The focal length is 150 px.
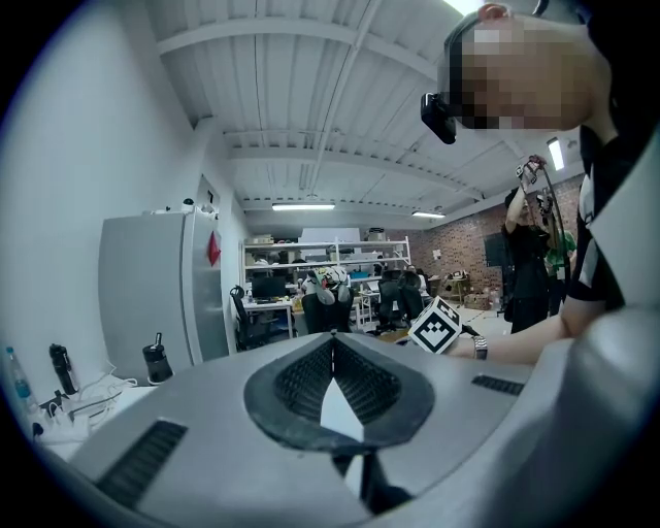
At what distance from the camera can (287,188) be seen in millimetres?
2847

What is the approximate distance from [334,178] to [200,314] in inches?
111.27

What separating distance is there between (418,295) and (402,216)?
3739 millimetres

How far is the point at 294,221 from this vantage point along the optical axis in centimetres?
353.2

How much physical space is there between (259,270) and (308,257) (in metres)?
1.239

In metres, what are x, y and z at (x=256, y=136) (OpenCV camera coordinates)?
(-0.921, -1.527, 1.541)

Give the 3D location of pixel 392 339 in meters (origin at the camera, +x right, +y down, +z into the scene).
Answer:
(0.403, 0.527, 0.906)

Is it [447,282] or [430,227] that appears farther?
[430,227]

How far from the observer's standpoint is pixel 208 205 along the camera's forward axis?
49.91 inches

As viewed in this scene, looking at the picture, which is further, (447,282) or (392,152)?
(447,282)

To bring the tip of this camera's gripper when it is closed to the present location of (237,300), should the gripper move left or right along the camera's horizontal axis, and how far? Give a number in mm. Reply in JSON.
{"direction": "left", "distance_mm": 1168}

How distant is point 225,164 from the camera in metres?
1.542

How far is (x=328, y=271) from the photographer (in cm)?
129.7

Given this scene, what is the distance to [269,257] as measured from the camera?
3521mm

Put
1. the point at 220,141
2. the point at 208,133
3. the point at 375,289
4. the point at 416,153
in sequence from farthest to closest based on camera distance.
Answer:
1. the point at 375,289
2. the point at 416,153
3. the point at 220,141
4. the point at 208,133

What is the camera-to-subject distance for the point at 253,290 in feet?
8.650

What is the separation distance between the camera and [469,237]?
3411mm

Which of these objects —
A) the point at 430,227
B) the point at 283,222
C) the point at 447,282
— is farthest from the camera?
the point at 430,227

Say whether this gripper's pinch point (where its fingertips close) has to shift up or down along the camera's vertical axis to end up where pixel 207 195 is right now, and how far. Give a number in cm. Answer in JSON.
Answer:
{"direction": "up", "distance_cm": 66.9}

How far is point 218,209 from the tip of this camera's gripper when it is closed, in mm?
1952

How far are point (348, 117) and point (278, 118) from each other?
77.7 cm

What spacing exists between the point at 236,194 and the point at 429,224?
17.560 ft

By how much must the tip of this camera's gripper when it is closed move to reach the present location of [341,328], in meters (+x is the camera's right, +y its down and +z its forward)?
(0.103, 0.612, 1.300)

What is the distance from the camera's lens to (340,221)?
3785 mm

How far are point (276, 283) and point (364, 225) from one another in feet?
8.410

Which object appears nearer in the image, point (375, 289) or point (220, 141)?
point (220, 141)

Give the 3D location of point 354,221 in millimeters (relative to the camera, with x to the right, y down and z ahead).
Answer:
(610, -958, 3871)
